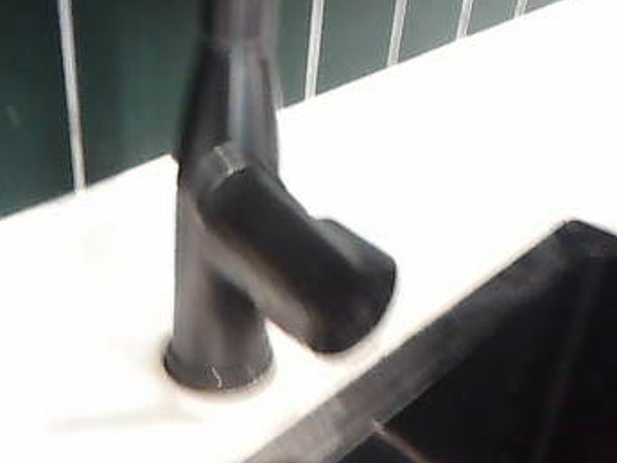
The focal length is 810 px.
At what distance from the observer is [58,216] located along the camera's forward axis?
338 millimetres

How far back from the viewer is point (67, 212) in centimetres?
34.1

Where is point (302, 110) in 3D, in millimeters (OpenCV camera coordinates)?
(-4, -67, 452)

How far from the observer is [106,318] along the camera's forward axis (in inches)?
14.39

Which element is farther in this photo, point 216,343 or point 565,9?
point 565,9

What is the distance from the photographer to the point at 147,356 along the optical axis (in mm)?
349

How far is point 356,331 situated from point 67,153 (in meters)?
0.151

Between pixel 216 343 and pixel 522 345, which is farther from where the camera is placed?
pixel 522 345

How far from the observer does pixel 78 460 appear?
29.9 cm

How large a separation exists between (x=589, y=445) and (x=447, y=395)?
168 mm

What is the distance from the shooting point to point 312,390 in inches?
13.54

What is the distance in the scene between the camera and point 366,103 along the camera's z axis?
19.11 inches

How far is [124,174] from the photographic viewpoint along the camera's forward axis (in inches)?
14.54

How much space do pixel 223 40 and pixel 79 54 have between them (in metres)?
0.086

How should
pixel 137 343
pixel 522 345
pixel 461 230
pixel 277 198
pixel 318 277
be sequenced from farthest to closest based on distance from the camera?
1. pixel 461 230
2. pixel 522 345
3. pixel 137 343
4. pixel 277 198
5. pixel 318 277

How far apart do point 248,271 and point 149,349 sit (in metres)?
0.098

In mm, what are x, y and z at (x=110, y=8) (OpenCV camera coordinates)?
(-80, -90, 327)

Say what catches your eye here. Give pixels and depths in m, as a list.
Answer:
- lever (293,259): 0.258 m
